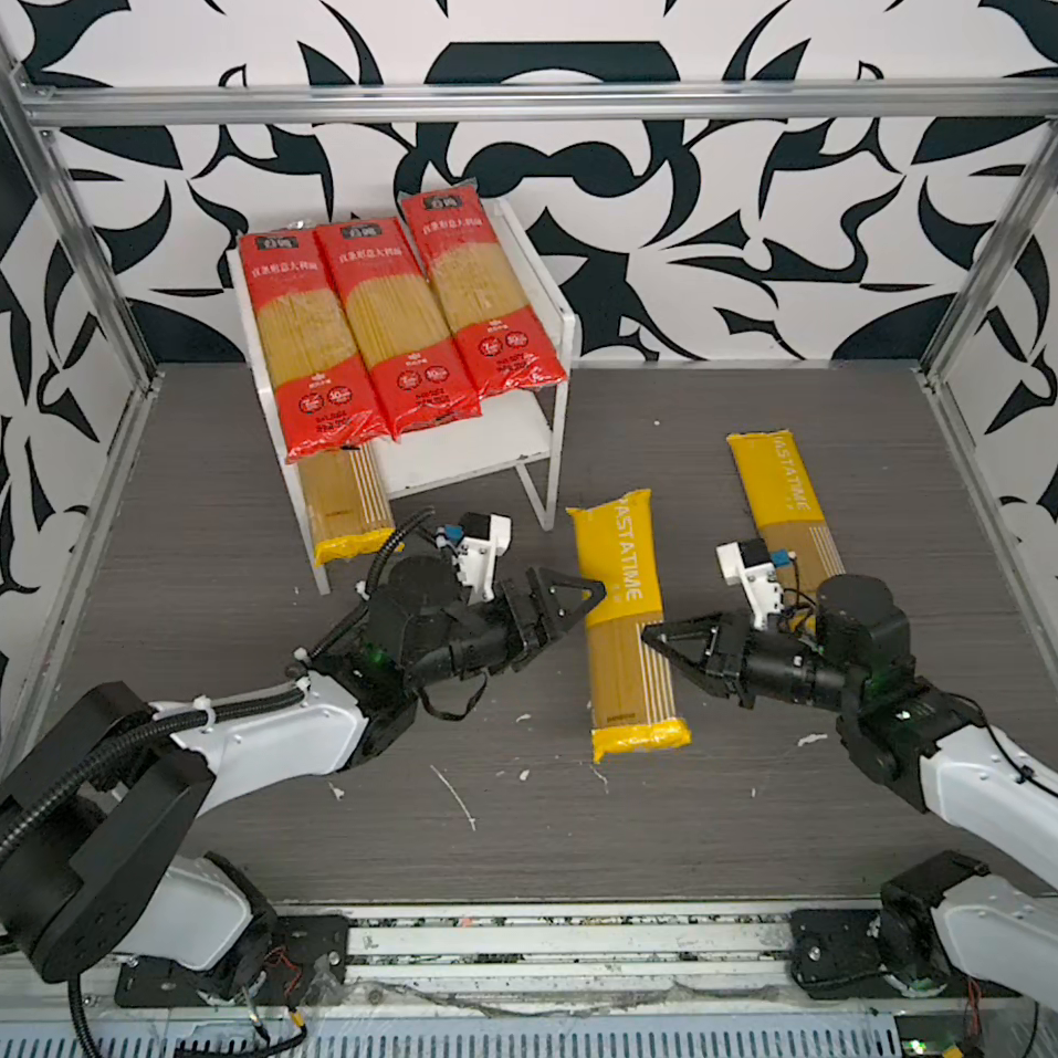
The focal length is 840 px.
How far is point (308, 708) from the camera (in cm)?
59.3
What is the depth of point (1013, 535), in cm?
111.2
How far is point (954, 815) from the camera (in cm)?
58.7
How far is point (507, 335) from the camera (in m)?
0.759
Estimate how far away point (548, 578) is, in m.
0.747
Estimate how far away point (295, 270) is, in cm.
81.6
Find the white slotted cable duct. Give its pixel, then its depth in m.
(423, 1039), 0.721 m
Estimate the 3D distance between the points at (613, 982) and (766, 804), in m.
0.230
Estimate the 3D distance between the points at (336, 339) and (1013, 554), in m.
0.917
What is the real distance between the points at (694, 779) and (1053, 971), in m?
0.355
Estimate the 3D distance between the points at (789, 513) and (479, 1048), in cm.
67.1
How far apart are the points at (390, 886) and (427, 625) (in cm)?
31.4
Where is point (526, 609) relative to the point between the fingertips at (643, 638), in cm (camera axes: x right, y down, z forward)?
-11.2, -3.8, -5.9
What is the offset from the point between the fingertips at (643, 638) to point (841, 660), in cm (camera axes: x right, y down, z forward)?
13.7, -1.0, -12.3
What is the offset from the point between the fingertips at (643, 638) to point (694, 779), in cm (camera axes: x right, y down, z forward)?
6.4, 16.2, 7.2
